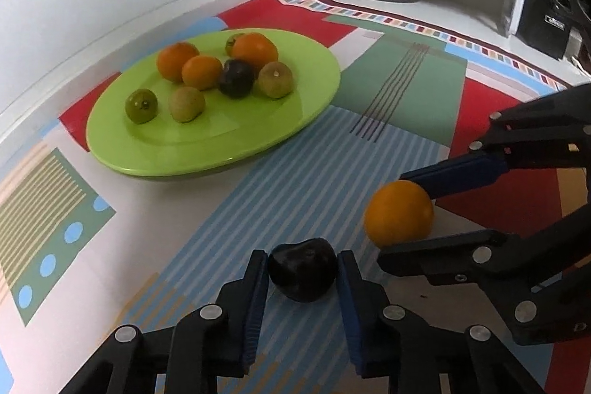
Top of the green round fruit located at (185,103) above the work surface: 1.0 inches.
